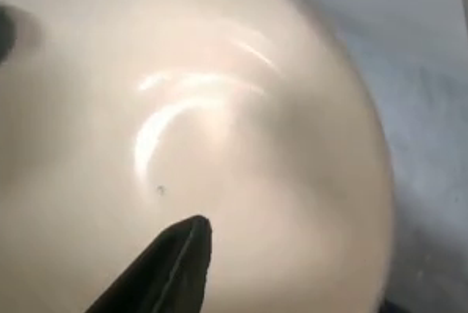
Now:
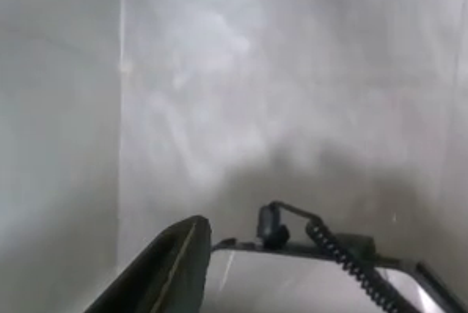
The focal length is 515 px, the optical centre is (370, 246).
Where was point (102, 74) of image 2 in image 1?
hidden
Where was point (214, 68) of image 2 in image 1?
hidden
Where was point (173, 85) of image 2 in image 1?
hidden
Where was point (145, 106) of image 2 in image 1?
hidden
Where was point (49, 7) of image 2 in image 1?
hidden
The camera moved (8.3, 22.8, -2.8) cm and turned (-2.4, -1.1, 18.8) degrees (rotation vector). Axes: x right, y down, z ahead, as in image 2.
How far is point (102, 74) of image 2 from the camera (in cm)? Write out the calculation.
Match in image 1: hidden, so can't triangulate
Depth by eye ≈ 83.5 cm
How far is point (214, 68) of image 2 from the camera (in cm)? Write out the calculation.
Match in image 1: hidden, so can't triangulate
Depth by eye ≈ 81.3 cm
